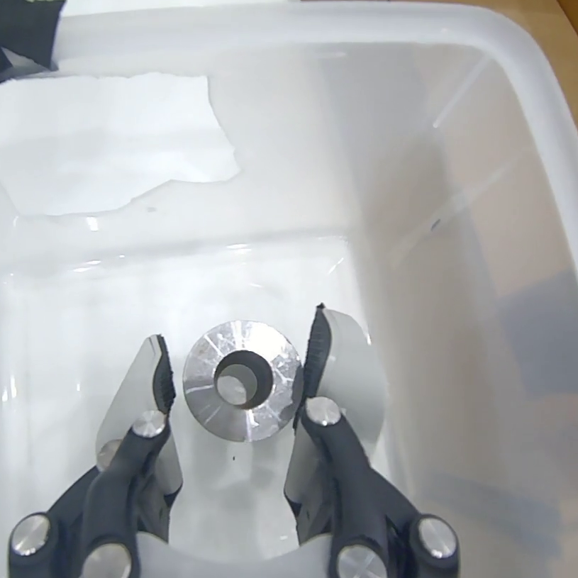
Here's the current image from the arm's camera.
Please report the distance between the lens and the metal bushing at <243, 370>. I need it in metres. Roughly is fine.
The depth is 0.11m.

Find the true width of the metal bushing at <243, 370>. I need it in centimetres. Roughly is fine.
Maybe 4cm.

